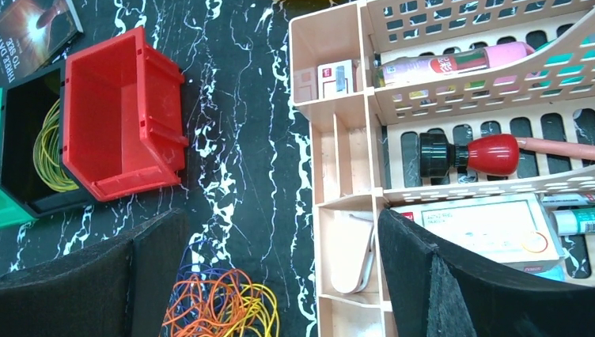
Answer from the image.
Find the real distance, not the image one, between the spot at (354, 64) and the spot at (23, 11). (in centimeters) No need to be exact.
around 61cm
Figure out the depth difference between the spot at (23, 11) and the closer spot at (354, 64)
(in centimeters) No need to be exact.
around 24cm
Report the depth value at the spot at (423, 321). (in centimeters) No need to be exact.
around 10cm
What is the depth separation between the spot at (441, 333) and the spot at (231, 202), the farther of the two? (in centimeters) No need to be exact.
around 31cm
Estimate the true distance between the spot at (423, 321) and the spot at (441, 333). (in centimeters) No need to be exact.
around 1cm
